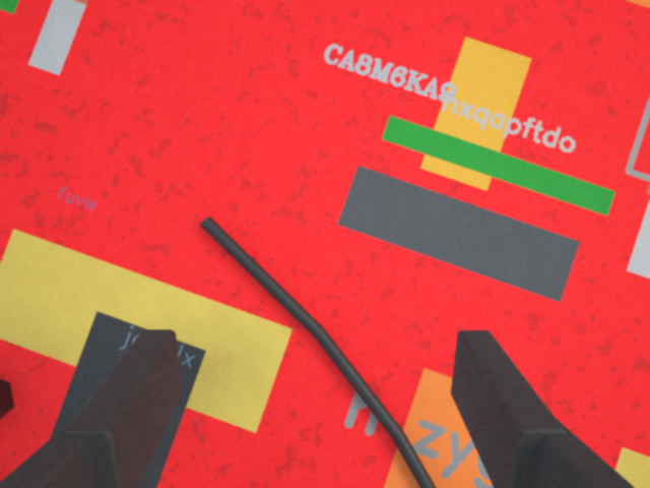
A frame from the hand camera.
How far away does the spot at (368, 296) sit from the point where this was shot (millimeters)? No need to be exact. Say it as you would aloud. one hundred ninety-six millimetres
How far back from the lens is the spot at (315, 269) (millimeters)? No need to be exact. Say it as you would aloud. one hundred ninety-seven millimetres
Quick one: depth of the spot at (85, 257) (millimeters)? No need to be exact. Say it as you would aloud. two hundred millimetres
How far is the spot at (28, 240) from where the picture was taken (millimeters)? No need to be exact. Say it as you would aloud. two hundred millimetres
